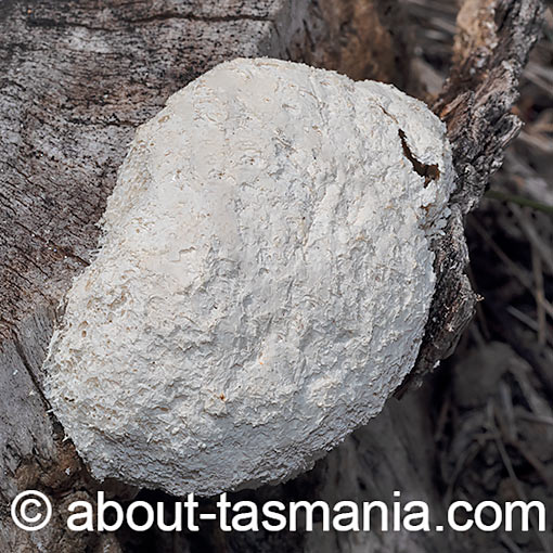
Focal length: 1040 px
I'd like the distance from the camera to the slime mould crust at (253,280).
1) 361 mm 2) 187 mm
2
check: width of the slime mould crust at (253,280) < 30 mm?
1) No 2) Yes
1
